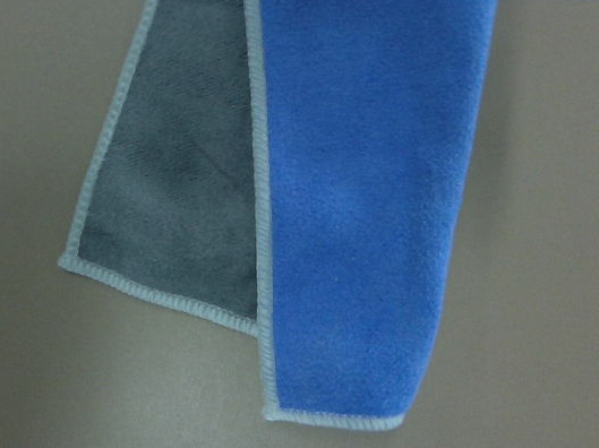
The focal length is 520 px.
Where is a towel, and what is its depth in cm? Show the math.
Pixel: (273, 190)
Edges: (109, 110), (464, 176)
Size in pixels = √((464 − 109)² + (176 − 110)²) = 361 px
True size ≈ 15.1 cm
Distance from the camera = focal length × true size / size in pixels = 520 × 15.1 / 361 = 21.8 cm
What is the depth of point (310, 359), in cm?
21.5
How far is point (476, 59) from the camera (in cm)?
21.2
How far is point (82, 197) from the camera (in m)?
0.23
